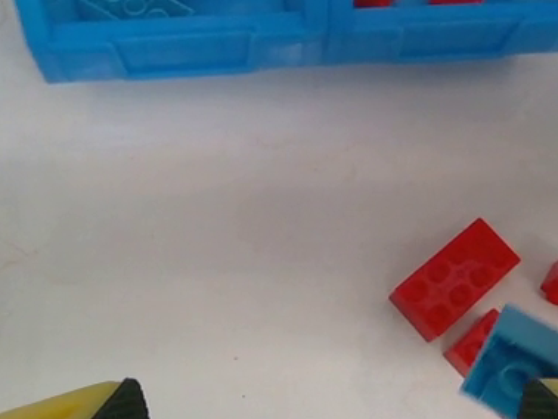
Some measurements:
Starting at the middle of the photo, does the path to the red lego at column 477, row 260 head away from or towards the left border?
away from
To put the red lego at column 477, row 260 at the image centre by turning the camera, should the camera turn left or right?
right
